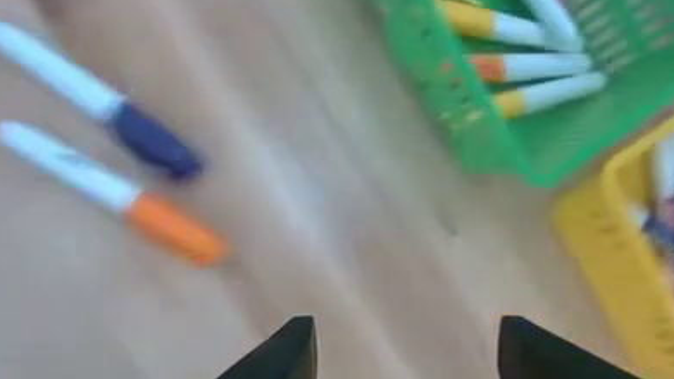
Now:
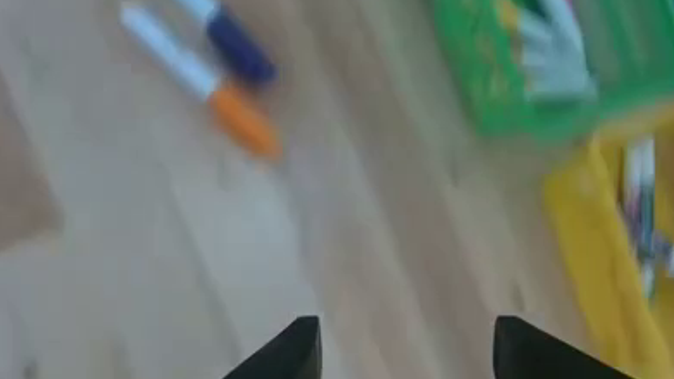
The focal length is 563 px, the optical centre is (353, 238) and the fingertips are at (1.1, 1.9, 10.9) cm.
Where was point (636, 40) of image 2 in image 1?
[647, 19]
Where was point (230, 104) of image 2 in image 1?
[155, 213]
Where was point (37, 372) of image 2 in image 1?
out of view
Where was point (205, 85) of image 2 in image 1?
[119, 197]
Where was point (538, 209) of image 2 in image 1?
[553, 241]
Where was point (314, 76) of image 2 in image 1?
[254, 151]
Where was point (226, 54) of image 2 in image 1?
[139, 152]
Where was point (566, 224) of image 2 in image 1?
[587, 250]
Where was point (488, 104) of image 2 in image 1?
[469, 136]
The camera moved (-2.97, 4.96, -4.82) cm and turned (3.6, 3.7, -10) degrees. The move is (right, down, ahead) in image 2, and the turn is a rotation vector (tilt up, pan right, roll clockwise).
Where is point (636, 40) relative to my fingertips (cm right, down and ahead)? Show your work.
Same point in image 1: (647, 19)
Lens distortion: small
With the camera's turn undone = (647, 19) rotated by (-3.6, -3.7, 10) degrees = (626, 113)
Shift in y = 113 - 40 = 73 px
Pixels from centre = 113 - 238 = -125 px
Depth = (focal length * move down - pixels from centre * move ahead) / shift = (563 * 4.96 - (-125) * (-4.82)) / 73 = (2792.48 - 602.5) / 73 = 2189.98 / 73 = 30.0 cm
Right of the camera: about 15.3 cm
Down from the camera: about -10.7 cm
Offset = (right, down, depth) - fingertips = (15.3, -10.7, 30.0) - (1.1, 1.9, 10.9) = (14.2, -12.6, 19.1) cm
Would closing now pinch that exact spot? no
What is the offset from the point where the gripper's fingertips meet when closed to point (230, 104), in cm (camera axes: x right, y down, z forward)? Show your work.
Same point in image 1: (155, 213)
Lens distortion: small
With the camera's turn undone = (155, 213) rotated by (-3.6, -3.7, 10) degrees = (118, 210)
Shift in x = 118 - 230 = -112 px
Pixels from centre = 118 - 353 = -235 px
Depth = (focal length * move right - pixels from centre * move ahead) / shift = (563 * (-2.97) - (-235) * (-4.82)) / (-112) = (-1672.11 - 1132.7) / (-112) = -2804.81 / (-112) = 25.0 cm
Right of the camera = (x - centre x) * depth / focal length = (230 - 353) * 25.0 / 563 = -5.5 cm
Down from the camera = (y - centre y) * depth / focal length = (104 - 238) * 25.0 / 563 = -6.0 cm
Offset = (right, down, depth) - fingertips = (-5.5, -6.0, 25.0) - (1.1, 1.9, 10.9) = (-6.6, -7.9, 14.1) cm
Would closing now pinch that exact spot? no
